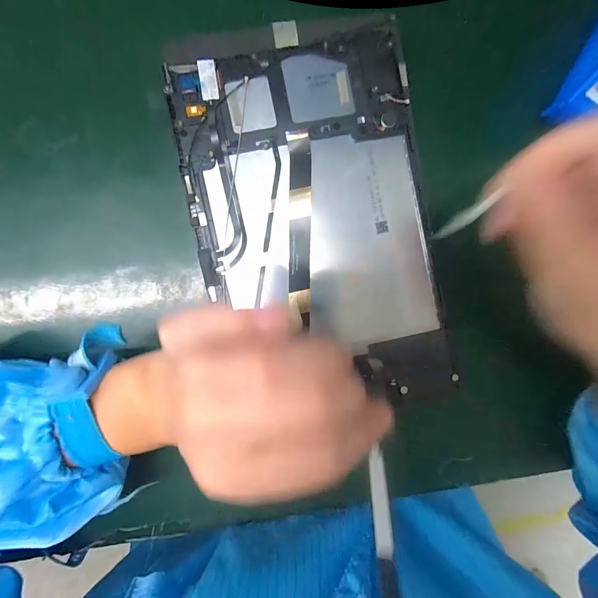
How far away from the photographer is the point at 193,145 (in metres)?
0.202

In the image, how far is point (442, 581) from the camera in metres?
0.198

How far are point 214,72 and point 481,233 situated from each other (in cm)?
18.5

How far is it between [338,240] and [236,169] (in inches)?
3.15

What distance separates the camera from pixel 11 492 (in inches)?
5.67

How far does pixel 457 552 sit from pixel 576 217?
8.59 inches

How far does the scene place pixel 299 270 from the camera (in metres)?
0.209

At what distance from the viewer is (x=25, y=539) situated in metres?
0.164

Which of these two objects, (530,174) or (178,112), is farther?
(178,112)

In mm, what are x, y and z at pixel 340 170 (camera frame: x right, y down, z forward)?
(27, -84, 211)

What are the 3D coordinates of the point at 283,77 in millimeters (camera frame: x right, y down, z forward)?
(-10, -141, 205)

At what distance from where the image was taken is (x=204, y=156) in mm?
202

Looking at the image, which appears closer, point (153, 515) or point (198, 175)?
point (198, 175)

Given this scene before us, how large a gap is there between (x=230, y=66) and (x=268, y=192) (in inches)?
3.21

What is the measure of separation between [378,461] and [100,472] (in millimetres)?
159

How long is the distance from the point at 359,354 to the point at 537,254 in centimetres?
11.1

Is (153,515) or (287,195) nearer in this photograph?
(287,195)

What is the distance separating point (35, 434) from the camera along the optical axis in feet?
0.515

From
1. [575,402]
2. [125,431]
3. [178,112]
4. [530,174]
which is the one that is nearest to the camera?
[530,174]

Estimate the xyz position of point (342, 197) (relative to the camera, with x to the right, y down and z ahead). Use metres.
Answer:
(0.029, -0.067, 0.213)

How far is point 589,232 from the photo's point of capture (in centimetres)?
13.6

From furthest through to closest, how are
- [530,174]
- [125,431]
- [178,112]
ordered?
[178,112] > [125,431] > [530,174]

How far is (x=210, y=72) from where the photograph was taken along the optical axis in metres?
0.200
